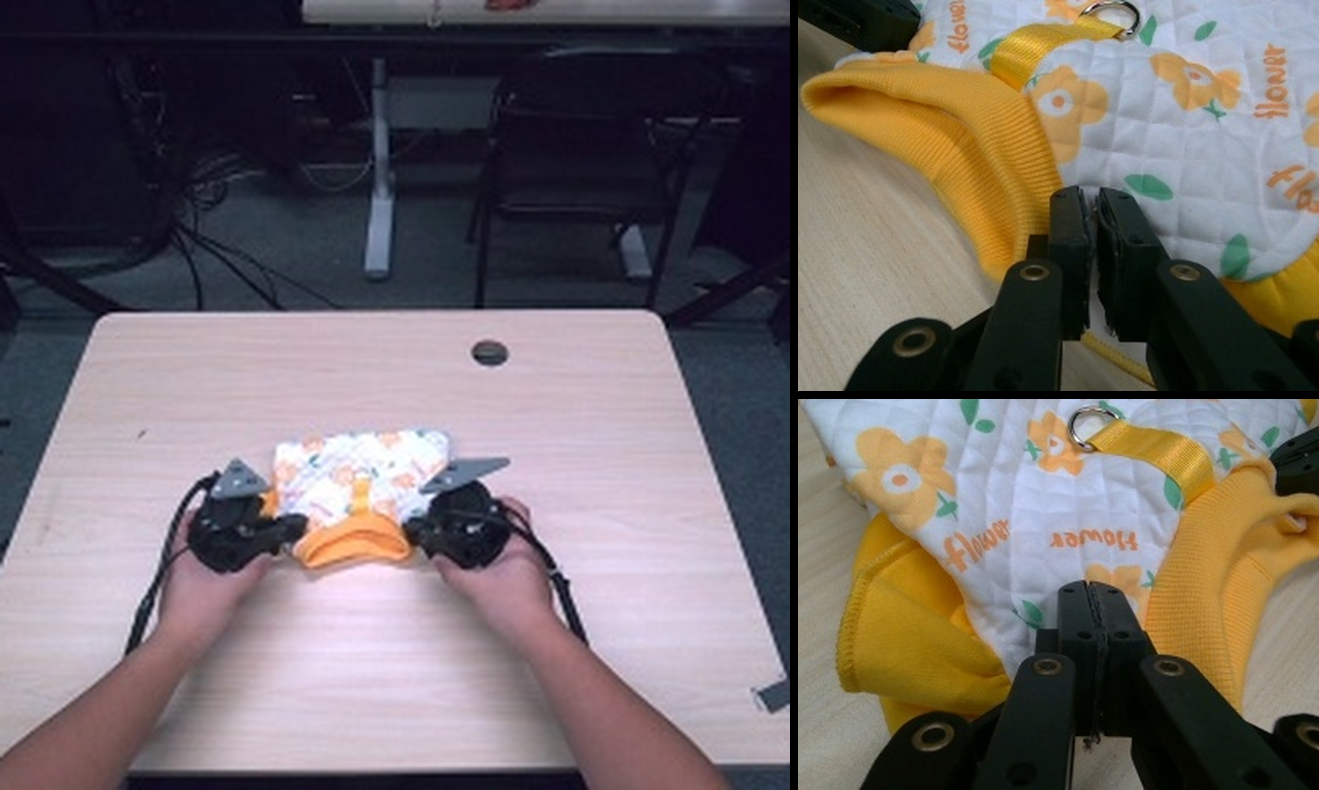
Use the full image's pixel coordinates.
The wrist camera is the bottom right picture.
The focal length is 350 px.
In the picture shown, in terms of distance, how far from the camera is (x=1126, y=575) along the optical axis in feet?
0.32

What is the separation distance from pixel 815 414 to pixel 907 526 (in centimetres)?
3.8

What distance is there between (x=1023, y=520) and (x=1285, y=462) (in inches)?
4.79

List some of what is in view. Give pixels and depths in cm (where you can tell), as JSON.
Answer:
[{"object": "metal ring", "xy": [1086, 427]}, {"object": "yellow strap", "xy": [1163, 450], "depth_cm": 11.1}]

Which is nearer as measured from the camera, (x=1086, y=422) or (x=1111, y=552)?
(x=1111, y=552)

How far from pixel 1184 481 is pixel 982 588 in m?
0.07

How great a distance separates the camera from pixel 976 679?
3.47 inches

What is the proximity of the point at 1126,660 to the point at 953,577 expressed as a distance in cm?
4.6

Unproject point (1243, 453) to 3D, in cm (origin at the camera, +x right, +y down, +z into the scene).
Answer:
(6.7, -5.1, 12.8)

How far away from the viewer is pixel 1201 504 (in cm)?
11.4

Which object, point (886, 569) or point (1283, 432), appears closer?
point (886, 569)

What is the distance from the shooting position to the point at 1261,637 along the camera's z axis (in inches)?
5.29

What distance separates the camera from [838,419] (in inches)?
3.45

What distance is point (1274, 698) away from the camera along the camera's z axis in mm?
123

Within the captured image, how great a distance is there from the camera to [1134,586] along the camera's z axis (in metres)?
0.10

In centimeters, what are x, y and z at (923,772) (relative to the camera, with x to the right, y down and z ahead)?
(-2.0, 2.6, 5.1)

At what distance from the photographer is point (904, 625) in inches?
3.18

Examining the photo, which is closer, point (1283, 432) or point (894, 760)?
point (894, 760)
